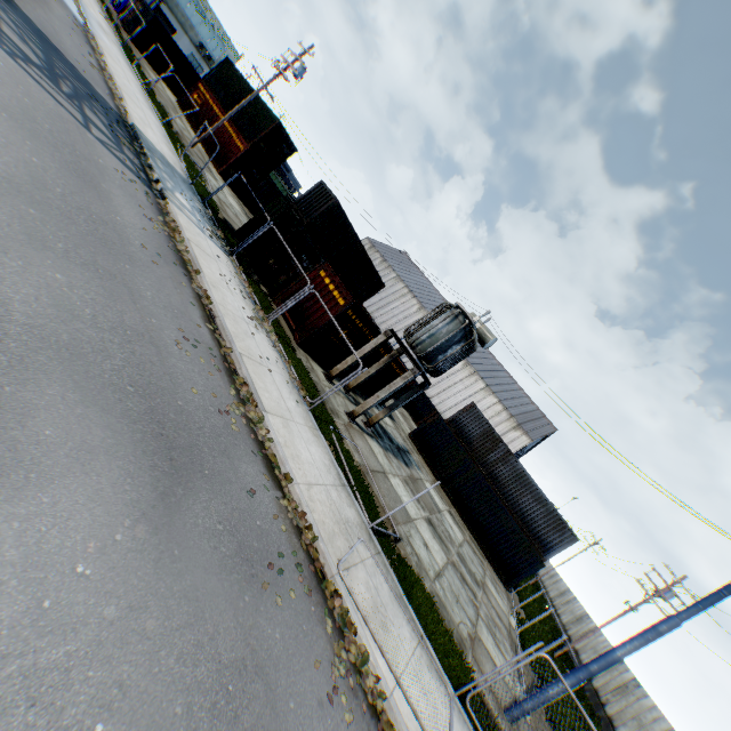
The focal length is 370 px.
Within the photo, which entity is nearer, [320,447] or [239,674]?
[239,674]

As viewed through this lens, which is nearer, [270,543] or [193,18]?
[270,543]

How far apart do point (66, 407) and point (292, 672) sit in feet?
14.1

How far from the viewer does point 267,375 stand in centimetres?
1002

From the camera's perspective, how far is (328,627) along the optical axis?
5.88 meters

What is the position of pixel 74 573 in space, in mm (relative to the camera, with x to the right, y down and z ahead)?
(-2585, 1854, 3250)

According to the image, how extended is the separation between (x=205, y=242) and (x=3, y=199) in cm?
747

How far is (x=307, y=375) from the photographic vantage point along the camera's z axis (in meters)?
13.3

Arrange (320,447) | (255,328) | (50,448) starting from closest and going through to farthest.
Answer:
(50,448), (320,447), (255,328)

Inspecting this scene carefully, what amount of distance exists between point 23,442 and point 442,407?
178ft

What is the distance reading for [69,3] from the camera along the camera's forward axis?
62.5 ft

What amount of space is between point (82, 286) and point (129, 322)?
0.84 m

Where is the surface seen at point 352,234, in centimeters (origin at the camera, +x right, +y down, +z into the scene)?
(-104, -1040, 2908)

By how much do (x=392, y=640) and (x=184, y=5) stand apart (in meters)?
77.2

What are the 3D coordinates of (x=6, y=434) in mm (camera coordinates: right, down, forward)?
(-3411, 656, 3471)

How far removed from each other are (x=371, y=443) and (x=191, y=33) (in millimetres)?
70753

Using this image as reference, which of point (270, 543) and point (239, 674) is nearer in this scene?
point (239, 674)

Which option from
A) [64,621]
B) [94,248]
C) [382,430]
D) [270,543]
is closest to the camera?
[64,621]

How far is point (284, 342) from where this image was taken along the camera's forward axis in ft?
44.3

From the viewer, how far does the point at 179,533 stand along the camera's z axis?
4496 mm

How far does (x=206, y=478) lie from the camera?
5.55 metres

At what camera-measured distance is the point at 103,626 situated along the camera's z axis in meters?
3.19

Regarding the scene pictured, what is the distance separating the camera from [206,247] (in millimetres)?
12500
